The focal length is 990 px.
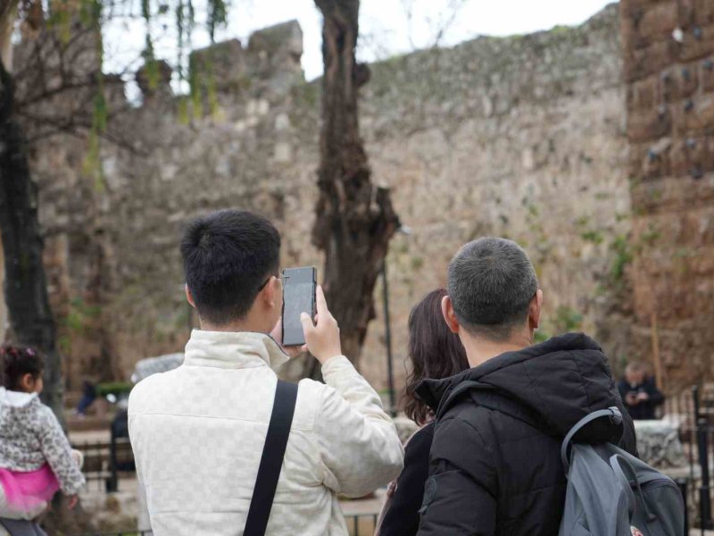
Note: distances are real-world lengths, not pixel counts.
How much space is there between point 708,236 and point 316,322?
1038 cm

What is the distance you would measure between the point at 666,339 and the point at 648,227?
1.42m

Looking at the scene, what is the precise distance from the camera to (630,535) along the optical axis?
5.83 ft

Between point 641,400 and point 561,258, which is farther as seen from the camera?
point 561,258

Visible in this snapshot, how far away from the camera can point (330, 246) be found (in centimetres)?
790

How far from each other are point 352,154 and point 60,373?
2800 mm

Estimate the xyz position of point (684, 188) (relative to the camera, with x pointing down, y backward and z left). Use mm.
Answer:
(-955, -11833, -3923)

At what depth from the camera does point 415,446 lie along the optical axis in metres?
2.12

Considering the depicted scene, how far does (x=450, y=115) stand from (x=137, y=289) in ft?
24.9

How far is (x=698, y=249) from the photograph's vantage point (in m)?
11.7

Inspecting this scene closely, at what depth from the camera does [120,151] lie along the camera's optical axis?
1917 cm

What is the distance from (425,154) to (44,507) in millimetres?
11736

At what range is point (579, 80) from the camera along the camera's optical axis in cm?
1329

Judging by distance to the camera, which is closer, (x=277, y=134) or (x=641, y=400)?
(x=641, y=400)

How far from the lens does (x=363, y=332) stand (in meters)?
8.19

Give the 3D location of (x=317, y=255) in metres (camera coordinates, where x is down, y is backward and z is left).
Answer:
(-0.22, -16.92, 0.67)

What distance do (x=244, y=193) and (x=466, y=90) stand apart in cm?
493

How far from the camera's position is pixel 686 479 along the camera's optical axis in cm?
575

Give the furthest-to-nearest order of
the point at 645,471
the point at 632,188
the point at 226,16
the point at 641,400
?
the point at 632,188 → the point at 641,400 → the point at 226,16 → the point at 645,471

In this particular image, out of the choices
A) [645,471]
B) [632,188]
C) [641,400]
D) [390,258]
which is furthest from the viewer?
[390,258]

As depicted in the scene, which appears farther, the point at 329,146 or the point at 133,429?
the point at 329,146

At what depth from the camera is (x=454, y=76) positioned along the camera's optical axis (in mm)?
14665

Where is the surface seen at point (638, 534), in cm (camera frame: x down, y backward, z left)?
(49, -182, -52)
